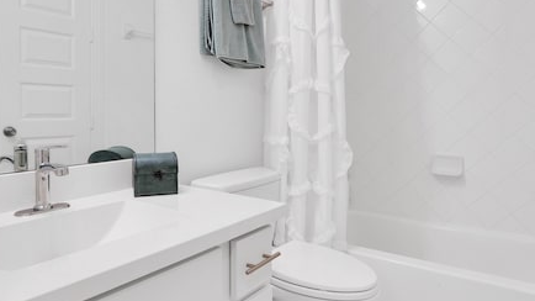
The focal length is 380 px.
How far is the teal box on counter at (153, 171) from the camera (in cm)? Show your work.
Opposite edges: (132, 173), (178, 173)
Physical size ~ 13.9 cm
Size in pixels = 178 - 132 = 46 px
Distance from the camera = focal length * physical size / size in pixels = 380 * 13.9 / 46 = 114.8 cm
